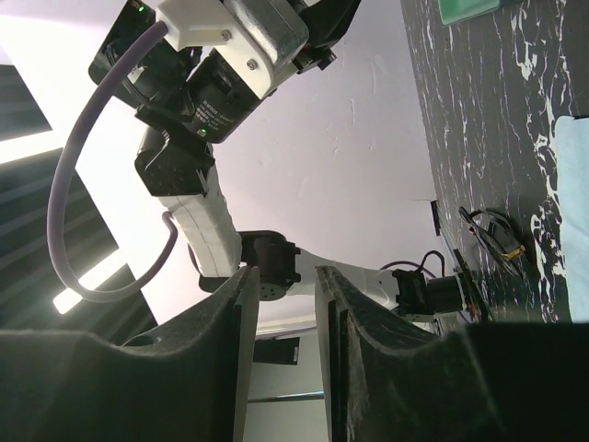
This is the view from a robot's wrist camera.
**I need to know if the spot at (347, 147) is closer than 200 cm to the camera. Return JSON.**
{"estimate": true}

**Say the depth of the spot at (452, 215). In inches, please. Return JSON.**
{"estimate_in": 25}

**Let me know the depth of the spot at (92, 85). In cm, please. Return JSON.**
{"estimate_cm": 86}

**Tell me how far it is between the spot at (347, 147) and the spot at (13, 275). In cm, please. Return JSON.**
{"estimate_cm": 205}

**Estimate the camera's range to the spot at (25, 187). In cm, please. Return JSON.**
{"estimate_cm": 209}

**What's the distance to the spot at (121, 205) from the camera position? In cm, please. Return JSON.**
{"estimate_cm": 101}

